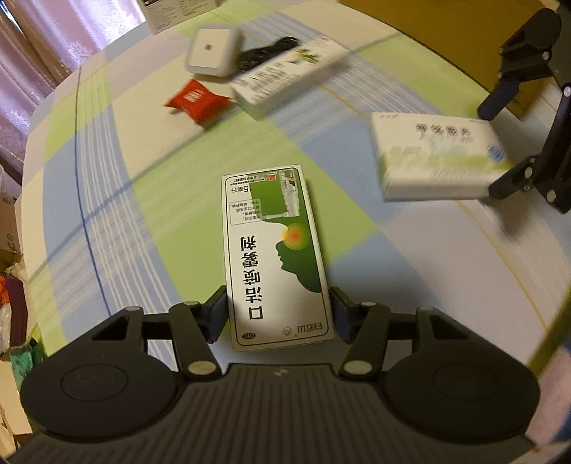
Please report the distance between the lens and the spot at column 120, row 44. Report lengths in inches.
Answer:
approx. 14.5 inches
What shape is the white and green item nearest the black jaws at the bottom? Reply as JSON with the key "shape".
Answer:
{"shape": "rectangular"}
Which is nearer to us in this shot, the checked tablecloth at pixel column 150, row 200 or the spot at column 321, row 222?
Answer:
the spot at column 321, row 222
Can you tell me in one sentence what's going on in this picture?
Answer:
A black gripper reaches for a white and green printed package on a plaid cloth, with several other small items nearby and another black gripper at the right next to a blurry white and green item.
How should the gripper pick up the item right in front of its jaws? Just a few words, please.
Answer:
Grip gently by its long sides.
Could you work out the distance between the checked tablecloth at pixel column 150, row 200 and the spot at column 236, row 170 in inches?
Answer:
approx. 3.3 inches
